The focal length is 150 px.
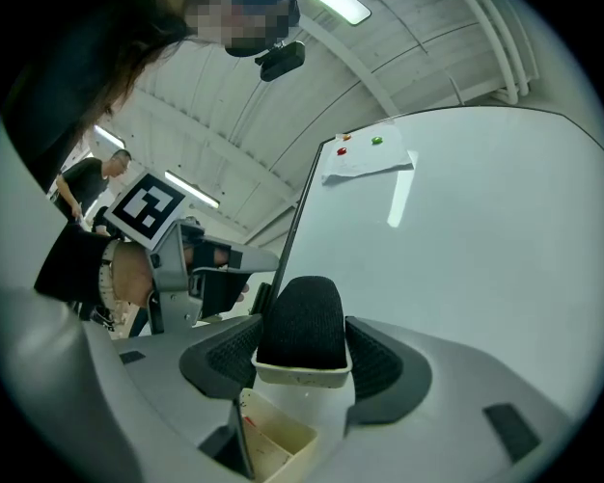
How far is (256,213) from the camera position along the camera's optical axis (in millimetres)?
3093

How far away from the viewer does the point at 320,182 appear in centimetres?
35.0

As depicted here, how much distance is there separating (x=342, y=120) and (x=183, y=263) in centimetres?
185.4

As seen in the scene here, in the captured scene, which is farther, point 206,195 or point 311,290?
point 206,195

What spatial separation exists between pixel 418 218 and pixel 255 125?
2093 mm

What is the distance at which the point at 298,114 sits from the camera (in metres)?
1.320

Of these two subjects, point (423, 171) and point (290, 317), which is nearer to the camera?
point (290, 317)

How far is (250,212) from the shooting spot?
10.196ft

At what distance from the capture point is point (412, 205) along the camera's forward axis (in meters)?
0.178

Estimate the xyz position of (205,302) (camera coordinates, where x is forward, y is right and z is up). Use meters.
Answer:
(0.154, -0.121, -0.075)

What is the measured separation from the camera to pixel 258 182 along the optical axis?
232.1cm

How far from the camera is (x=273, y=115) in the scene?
1.365 metres

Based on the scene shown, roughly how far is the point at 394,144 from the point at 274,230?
2.773 m

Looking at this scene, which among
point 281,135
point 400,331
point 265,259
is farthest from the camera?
point 281,135

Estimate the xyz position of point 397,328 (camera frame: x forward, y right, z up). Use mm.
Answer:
(71, 58, -53)

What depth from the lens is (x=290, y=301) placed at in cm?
10.4

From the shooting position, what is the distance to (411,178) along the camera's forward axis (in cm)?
20.3

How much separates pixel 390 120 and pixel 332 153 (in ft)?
0.758

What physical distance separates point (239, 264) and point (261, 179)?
86.50 inches

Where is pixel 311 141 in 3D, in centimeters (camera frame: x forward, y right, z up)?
(157.7, 10.9, 122.7)

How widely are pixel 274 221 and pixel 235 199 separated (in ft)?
3.073

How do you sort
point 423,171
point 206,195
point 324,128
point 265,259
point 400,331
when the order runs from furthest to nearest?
point 206,195
point 324,128
point 423,171
point 265,259
point 400,331

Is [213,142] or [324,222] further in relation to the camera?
[213,142]
